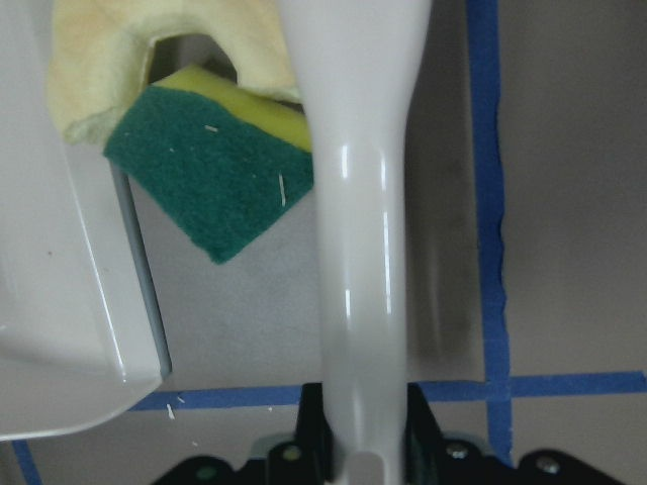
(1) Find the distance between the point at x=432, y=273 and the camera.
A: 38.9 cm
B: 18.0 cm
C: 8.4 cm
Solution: B: 18.0 cm
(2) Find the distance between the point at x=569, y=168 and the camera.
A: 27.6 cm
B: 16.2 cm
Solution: B: 16.2 cm
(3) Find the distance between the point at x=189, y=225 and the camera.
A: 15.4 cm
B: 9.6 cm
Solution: A: 15.4 cm
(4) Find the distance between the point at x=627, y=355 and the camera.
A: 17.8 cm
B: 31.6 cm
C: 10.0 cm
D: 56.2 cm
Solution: A: 17.8 cm
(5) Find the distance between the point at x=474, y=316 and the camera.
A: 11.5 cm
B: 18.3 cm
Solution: B: 18.3 cm
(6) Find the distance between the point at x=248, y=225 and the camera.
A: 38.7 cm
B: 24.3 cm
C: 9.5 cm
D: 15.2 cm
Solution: D: 15.2 cm
